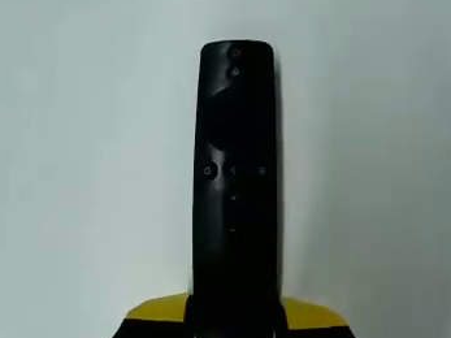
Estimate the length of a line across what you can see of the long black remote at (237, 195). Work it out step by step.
True span ~ 3.5 cm
Edge pixels: (194, 195), (277, 195)
Span in the image = 277 - 194 = 83 px
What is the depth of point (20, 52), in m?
0.155
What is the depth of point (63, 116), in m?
0.143
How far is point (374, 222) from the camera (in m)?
0.125
